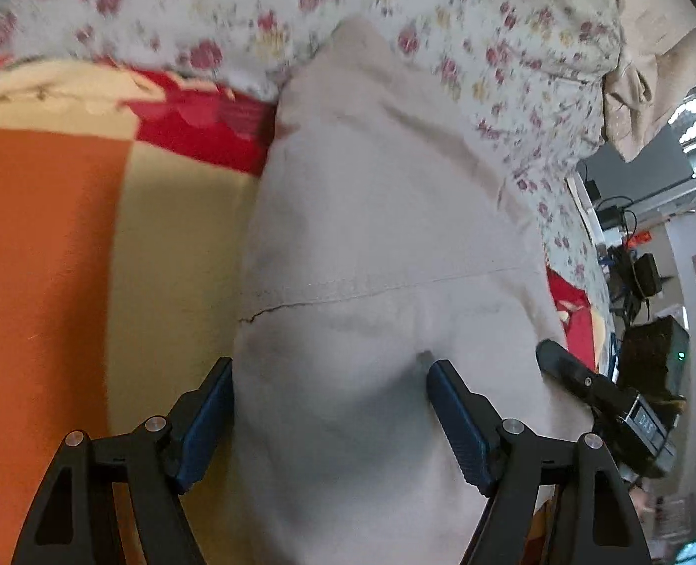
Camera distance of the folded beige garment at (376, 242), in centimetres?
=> It's roughly 12.6 cm from the lens.
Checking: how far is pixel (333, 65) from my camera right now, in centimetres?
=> Around 16.7 cm.
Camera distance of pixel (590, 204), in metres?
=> Roughly 0.576 m.
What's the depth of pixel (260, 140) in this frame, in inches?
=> Roughly 7.8 in.
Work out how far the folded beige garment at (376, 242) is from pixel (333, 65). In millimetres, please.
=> Straight line: 135 mm.
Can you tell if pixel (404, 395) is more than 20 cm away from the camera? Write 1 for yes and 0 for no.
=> 0
